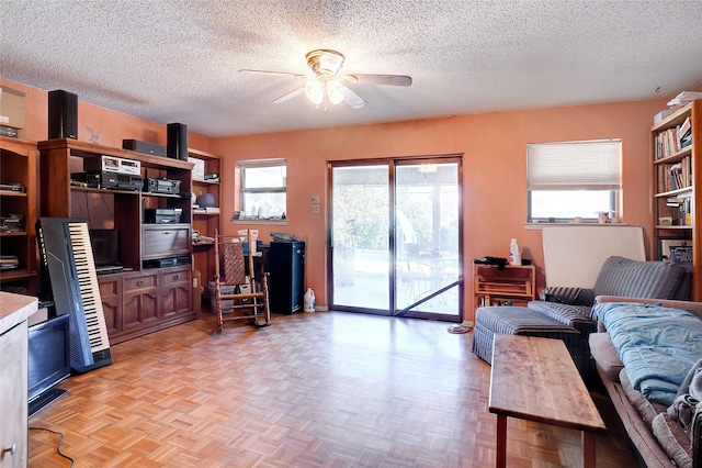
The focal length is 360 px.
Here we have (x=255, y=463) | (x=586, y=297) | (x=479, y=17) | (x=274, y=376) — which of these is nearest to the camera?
(x=255, y=463)

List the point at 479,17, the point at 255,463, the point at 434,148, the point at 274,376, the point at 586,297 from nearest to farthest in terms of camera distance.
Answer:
the point at 255,463, the point at 479,17, the point at 274,376, the point at 586,297, the point at 434,148

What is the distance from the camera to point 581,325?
8.87ft

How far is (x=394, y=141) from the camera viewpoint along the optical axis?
4520 millimetres

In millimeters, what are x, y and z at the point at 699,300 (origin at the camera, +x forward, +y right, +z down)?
(2773, 2657, 506)

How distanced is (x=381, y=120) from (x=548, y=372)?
11.1 feet

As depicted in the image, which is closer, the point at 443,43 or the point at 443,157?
the point at 443,43

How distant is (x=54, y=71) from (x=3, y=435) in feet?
9.81

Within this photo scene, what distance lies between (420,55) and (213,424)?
2820 millimetres

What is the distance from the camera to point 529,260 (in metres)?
3.88

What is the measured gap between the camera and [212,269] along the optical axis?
5.38 metres

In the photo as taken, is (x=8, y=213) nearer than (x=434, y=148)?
Yes

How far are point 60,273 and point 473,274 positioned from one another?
3.94 metres

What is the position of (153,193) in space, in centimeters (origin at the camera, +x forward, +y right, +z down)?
(389, -212, -43)

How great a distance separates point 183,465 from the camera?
1.77 meters

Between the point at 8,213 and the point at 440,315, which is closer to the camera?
the point at 8,213

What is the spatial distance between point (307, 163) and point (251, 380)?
3039 mm

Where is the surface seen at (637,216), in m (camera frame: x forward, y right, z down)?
(3.64, 2.87, -0.17)

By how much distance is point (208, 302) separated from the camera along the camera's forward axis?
5.11 m

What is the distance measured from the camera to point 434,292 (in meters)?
4.46

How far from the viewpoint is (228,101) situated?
3.74 metres

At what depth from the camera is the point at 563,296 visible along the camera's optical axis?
3340 mm

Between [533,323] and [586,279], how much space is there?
1.35 meters
